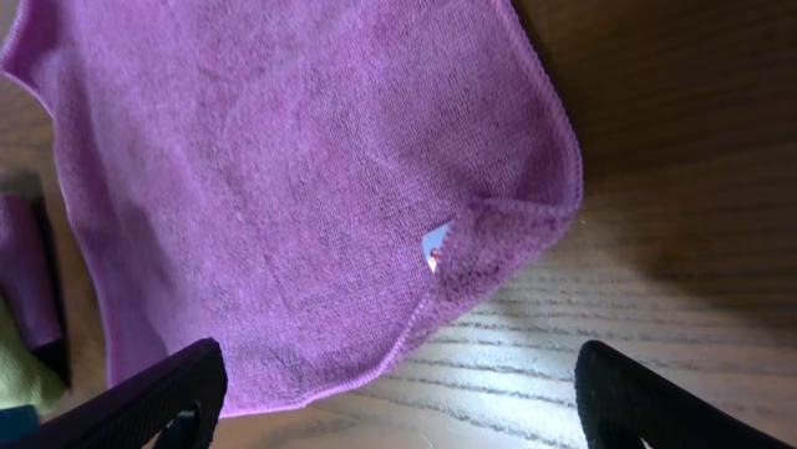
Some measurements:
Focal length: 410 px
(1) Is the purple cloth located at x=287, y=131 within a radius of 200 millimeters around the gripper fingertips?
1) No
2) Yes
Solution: 2) Yes
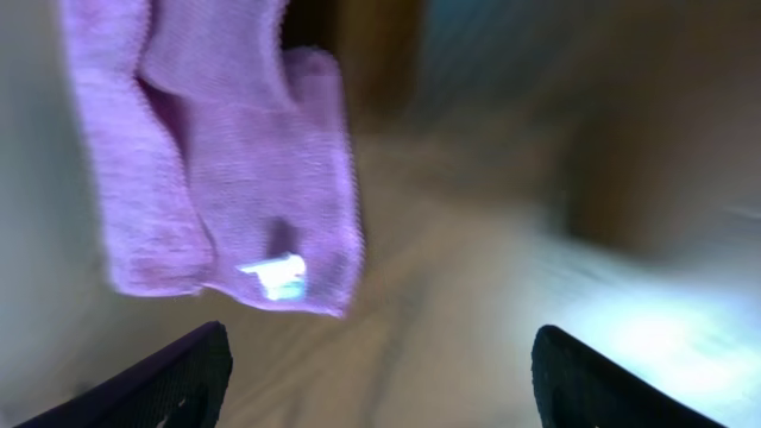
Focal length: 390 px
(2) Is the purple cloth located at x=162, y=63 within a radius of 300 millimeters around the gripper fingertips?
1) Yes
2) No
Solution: 1) Yes
